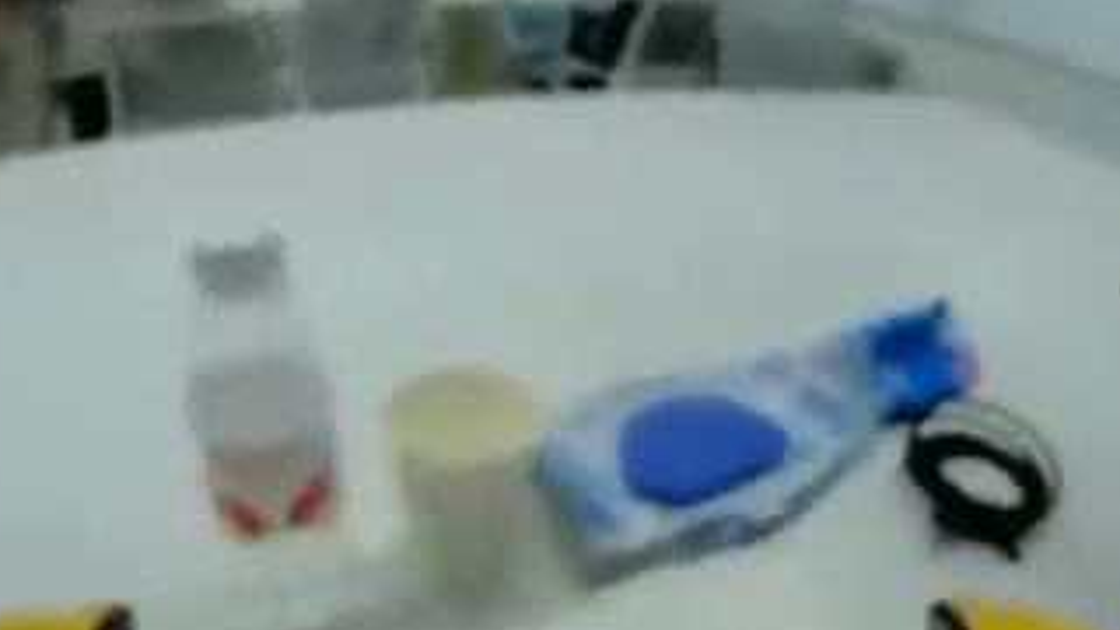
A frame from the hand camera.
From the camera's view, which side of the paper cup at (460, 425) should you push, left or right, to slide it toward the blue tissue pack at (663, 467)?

Left

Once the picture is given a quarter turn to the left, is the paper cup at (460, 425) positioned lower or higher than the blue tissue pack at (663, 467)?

Lower

